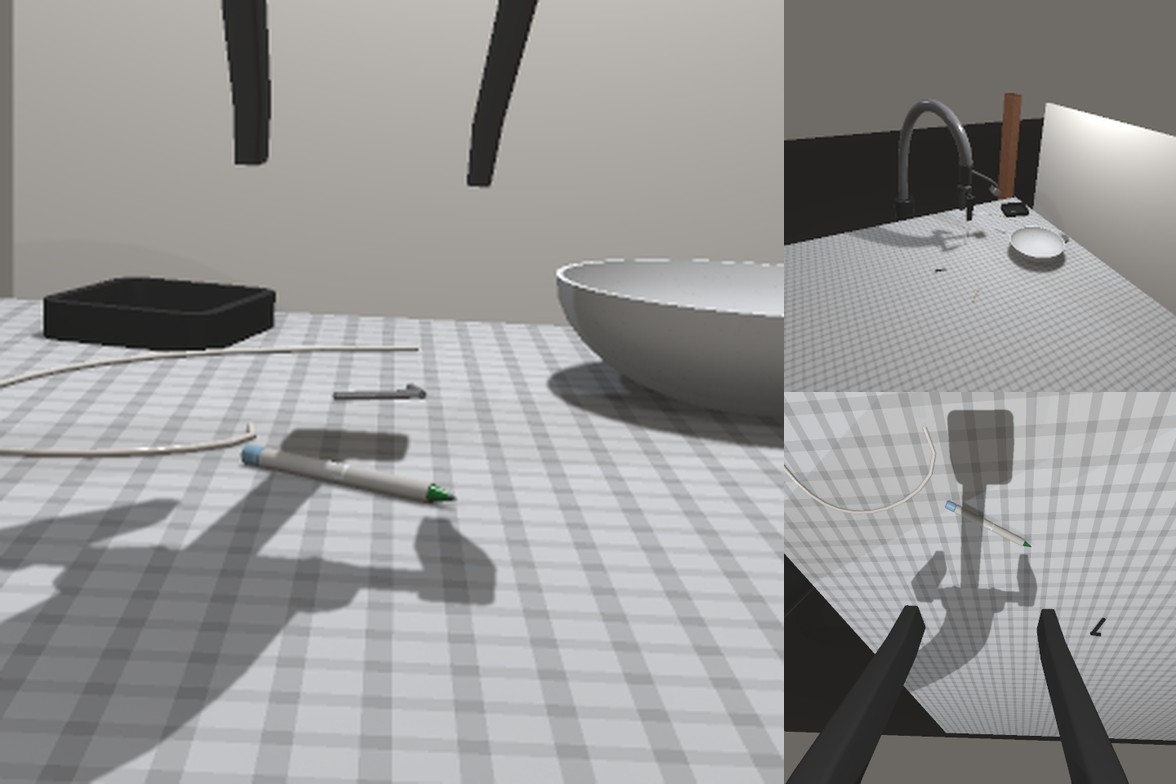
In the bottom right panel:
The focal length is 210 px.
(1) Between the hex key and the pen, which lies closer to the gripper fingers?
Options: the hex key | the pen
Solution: the pen
